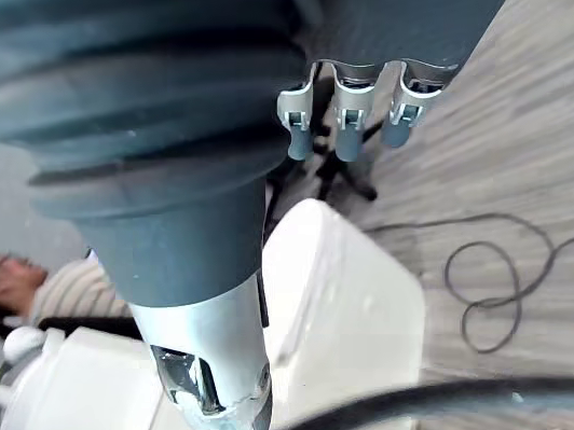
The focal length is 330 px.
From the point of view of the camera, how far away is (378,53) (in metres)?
0.074

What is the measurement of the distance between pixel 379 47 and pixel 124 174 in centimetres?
5.9

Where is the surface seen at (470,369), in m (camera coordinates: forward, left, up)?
(0.691, -0.407, -0.341)

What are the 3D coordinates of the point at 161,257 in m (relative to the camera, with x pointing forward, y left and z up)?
(0.063, 0.024, -0.008)

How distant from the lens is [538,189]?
741 millimetres

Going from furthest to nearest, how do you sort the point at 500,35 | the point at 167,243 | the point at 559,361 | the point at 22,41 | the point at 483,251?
the point at 500,35, the point at 483,251, the point at 559,361, the point at 167,243, the point at 22,41

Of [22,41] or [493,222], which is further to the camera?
[493,222]

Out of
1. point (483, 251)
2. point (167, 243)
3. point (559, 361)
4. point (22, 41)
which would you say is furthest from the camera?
point (483, 251)

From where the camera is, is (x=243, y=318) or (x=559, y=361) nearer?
(x=243, y=318)

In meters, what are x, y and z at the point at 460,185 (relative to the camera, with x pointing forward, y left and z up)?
(0.952, -0.516, 0.087)

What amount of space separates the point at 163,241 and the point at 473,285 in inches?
34.54

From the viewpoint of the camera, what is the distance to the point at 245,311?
0.082 metres

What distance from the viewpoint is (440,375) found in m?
0.743

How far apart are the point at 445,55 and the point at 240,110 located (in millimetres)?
55

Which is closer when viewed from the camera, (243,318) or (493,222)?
(243,318)

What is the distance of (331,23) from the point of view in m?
0.063

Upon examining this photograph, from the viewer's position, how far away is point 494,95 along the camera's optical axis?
99.2cm

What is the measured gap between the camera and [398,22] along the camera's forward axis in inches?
2.57

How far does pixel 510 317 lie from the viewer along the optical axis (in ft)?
2.203

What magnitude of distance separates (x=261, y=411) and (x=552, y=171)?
89.7 centimetres

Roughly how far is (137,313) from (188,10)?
66mm

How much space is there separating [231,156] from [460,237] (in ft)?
3.116

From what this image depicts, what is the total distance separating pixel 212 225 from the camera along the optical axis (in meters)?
0.063
